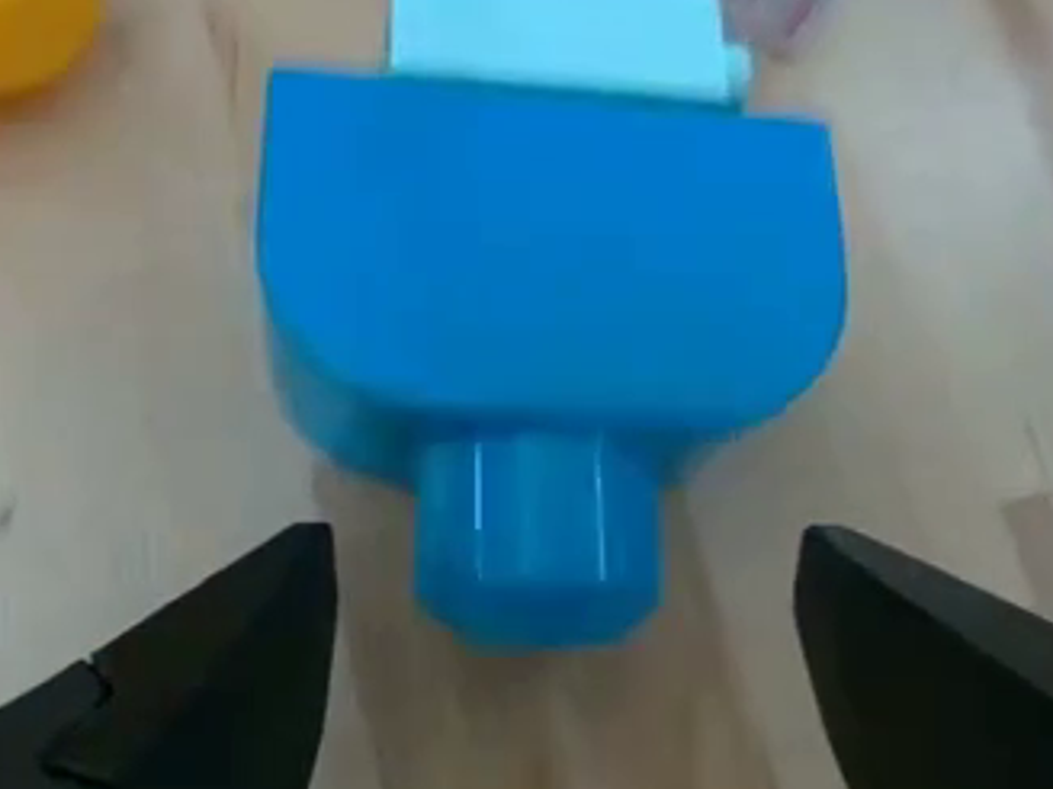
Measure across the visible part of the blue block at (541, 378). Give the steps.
Actual size ≈ 5.9 cm
Edges: (521, 646), (564, 96)
Apparent size = √((564 - 521)² + (646 - 96)²) = 552 px
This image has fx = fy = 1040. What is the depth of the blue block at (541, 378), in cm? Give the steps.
Depth = focal length × actual size / apparent size = 1040 × 5.9 / 552 = 11.1 cm
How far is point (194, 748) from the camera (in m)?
0.067
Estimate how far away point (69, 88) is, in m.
0.139
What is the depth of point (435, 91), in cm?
11.0
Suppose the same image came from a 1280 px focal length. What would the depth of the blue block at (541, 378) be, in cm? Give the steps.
Depth = focal length × actual size / apparent size = 1280 × 5.9 / 552 = 13.7 cm
